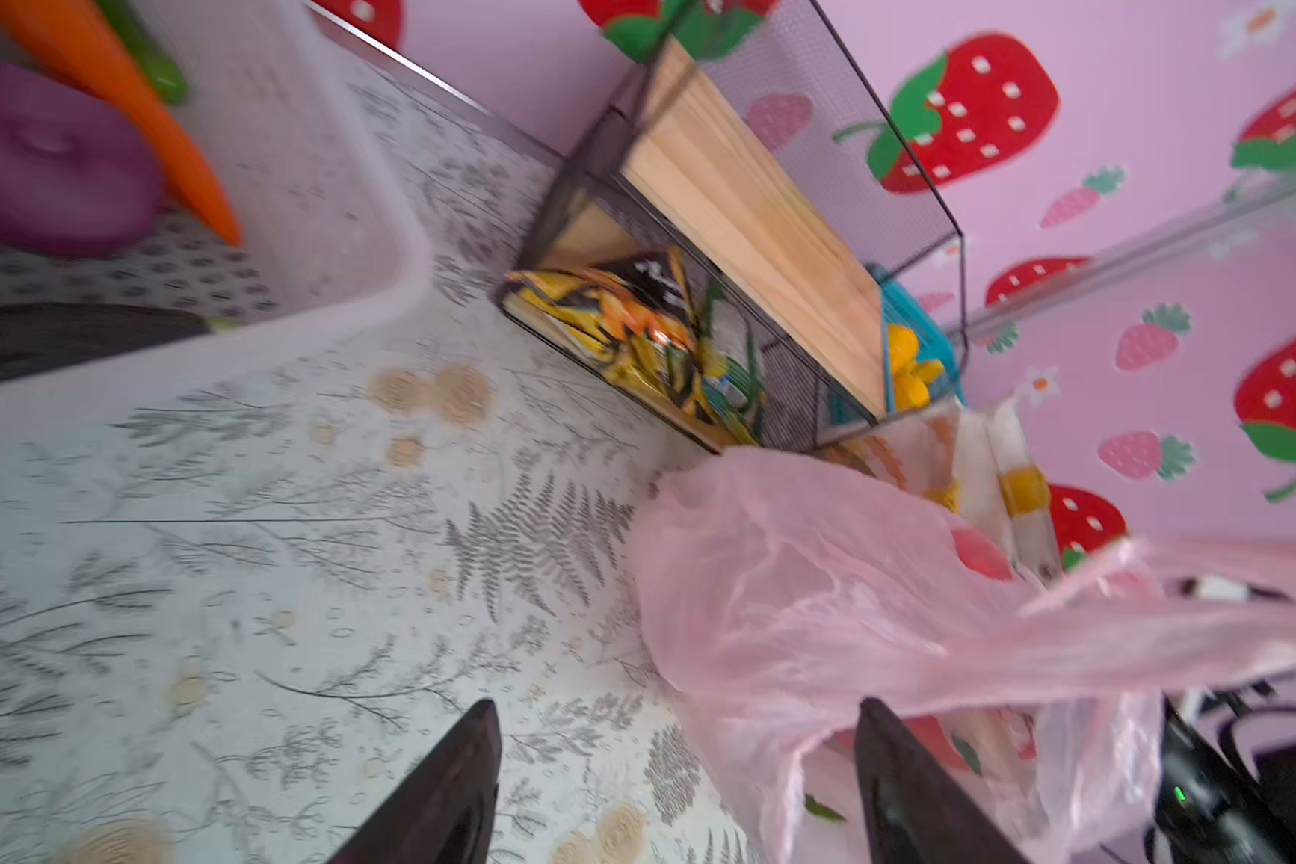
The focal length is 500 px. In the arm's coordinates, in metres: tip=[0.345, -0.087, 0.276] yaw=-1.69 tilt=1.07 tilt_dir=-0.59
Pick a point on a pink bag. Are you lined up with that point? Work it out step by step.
Pink bag: at (814, 600)
Where the gripper would land if lowered straight down: (365, 702)
Offset right in the picture ≈ 0.178 m
Offset up in the picture ≈ 0.045 m
Picture right, in the arm's axes = (cos(yaw), sin(yaw)) = (cos(-1.69), sin(-1.69)) = (-0.119, -0.993)
Picture up, in the arm's axes = (-sin(yaw), cos(yaw)) = (0.993, -0.119)
Move = offset right × picture right + offset up × picture up = 0.178 × (-0.119, -0.993) + 0.045 × (0.993, -0.119) = (0.024, -0.182) m
Target = tip + move = (0.345, -0.087) + (0.024, -0.182) = (0.369, -0.269) m
Length of the move = √(0.024² + (-0.182)²) = 0.184 m
Lined up (within 0.02 m)? 0.184 ≥ 0.02, so no
